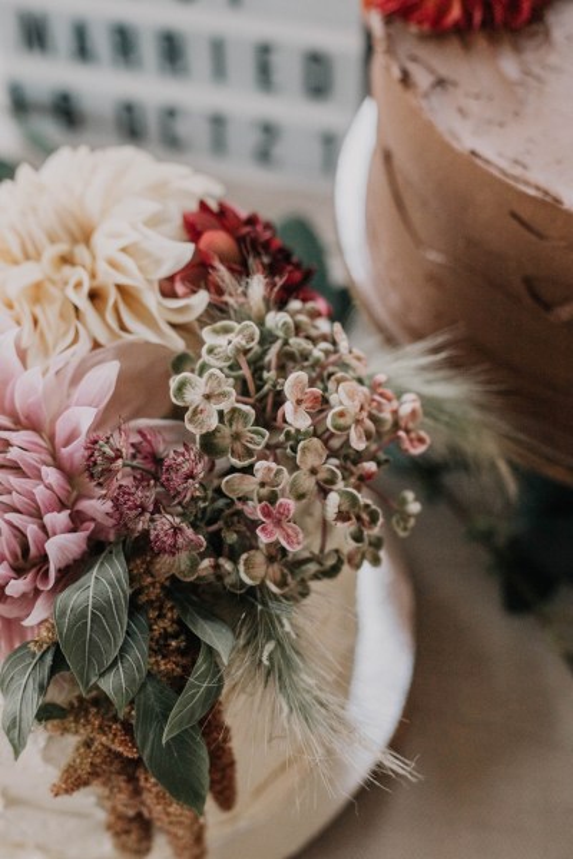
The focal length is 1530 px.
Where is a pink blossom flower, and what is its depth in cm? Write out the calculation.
Pixel: (353, 414)
Edges: (348, 382), (358, 450)
Size in pixels = sqrt((358 - 348)**2 + (450 - 382)**2) = 69 px
Actual size ~ 2.6 cm
Distance = focal length * actual size / size in pixels = 1530 * 2.6 / 69 = 57.7 cm
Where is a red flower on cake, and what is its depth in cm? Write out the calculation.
Pixel: (238, 256)
Edges: (189, 238), (311, 275)
Size in pixels = sqrt((311 - 189)**2 + (275 - 238)**2) = 127 px
Actual size ~ 5.4 cm
Distance = focal length * actual size / size in pixels = 1530 * 5.4 / 127 = 65.1 cm
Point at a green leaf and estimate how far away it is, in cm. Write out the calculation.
Pixel: (95, 617)
Edges: (82, 692), (112, 546)
Size in pixels = sqrt((112 - 82)**2 + (692 - 546)**2) = 149 px
Actual size ~ 5.4 cm
Distance = focal length * actual size / size in pixels = 1530 * 5.4 / 149 = 55.4 cm
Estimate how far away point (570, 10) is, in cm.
73.8
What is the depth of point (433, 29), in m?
0.727
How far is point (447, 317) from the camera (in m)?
0.755
